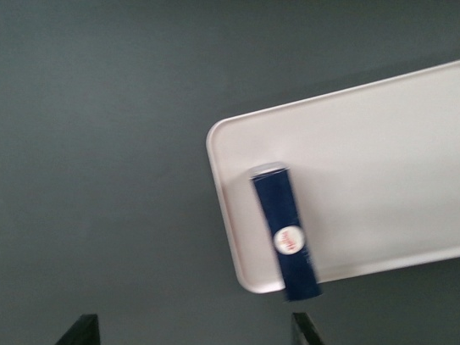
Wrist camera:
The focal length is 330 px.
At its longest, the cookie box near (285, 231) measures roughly 178 millimetres.
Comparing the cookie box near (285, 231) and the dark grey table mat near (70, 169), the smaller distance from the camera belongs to the cookie box.
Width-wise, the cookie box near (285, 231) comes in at 36 millimetres.
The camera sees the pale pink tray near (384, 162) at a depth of 436 millimetres.
